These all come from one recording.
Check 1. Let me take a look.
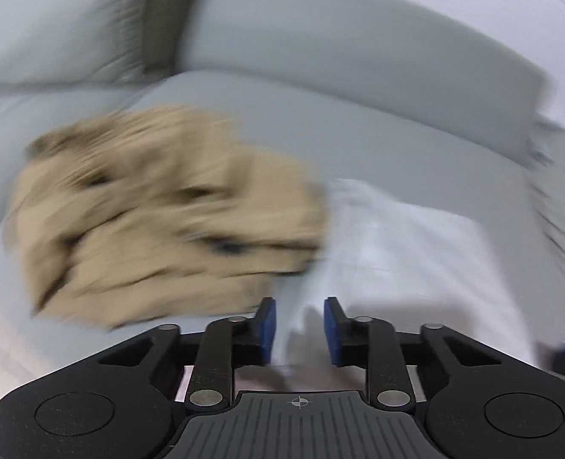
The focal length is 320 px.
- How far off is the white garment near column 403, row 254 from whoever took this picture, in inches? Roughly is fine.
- 12 inches.
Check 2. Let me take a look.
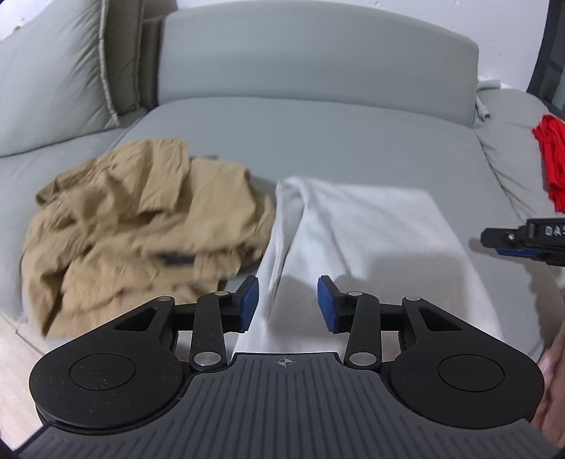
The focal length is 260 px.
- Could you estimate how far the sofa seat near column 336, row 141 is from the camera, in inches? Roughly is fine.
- 17 inches.
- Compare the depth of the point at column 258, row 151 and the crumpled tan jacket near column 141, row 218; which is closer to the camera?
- The crumpled tan jacket near column 141, row 218.
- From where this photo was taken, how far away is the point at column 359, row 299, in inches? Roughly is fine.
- 4 inches.
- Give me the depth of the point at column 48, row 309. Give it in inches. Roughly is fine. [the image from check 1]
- 8 inches.
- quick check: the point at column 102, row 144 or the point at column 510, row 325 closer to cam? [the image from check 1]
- The point at column 510, row 325.
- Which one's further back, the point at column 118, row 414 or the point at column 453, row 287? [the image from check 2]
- The point at column 453, row 287.
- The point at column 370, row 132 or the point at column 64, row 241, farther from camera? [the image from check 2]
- The point at column 370, row 132.
